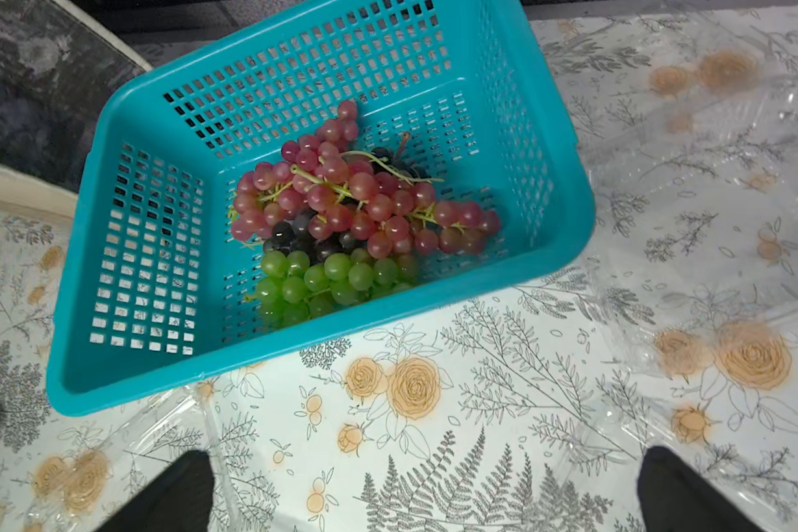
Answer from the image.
The physical width of the teal basket seen at 416,40 comes out to 35.2cm.
The distance between the camera and the teal basket seen at 416,40 comes out to 38.5cm.
